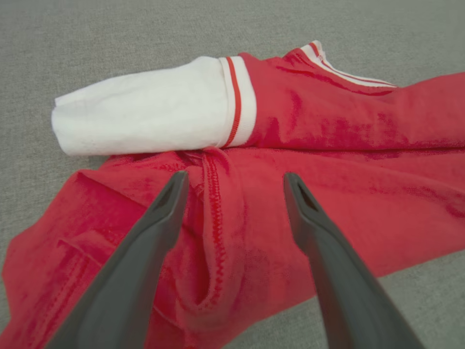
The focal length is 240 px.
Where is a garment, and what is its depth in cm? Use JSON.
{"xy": [412, 159], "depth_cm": 17.4}
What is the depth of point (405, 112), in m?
0.171
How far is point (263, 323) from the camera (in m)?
0.129
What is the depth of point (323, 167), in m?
0.158
